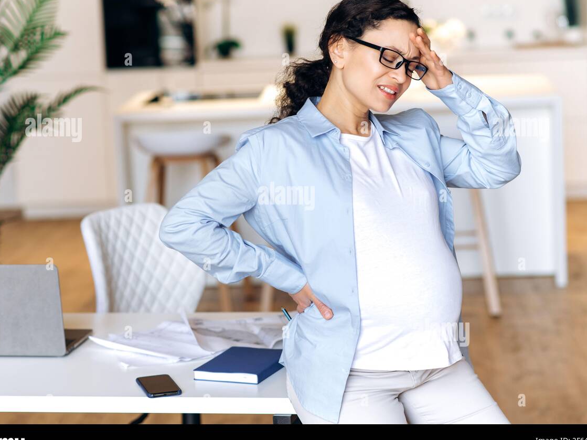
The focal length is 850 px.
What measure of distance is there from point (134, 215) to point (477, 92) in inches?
53.9

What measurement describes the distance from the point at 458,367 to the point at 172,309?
1.22 metres

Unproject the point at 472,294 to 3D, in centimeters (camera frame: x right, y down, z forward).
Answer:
(97, 40, 463)

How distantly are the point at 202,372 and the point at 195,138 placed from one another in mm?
2627

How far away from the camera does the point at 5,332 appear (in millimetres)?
1946

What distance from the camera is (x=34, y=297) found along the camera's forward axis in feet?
6.18

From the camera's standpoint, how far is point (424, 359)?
163 centimetres

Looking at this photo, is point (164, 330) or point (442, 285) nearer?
point (442, 285)

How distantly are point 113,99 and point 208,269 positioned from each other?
5.23 meters

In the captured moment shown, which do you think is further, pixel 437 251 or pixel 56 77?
pixel 56 77

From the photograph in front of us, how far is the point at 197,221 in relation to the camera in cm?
171

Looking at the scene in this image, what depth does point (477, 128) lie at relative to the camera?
180 centimetres

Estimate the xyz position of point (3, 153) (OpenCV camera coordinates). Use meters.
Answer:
(-1.36, -0.31, 4.00)

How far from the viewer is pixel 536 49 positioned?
21.5ft

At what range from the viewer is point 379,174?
5.69 feet

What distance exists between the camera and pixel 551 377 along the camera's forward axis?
345cm

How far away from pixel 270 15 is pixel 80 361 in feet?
18.7

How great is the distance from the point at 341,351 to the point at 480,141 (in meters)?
0.55

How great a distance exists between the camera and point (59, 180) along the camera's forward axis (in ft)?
22.2

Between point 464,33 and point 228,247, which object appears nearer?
point 228,247

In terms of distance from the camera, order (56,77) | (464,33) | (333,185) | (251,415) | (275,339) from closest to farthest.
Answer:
(333,185), (275,339), (251,415), (464,33), (56,77)

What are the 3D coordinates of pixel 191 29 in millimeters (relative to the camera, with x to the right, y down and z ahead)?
(-802, -1497, 6694)

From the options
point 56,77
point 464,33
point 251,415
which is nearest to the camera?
point 251,415
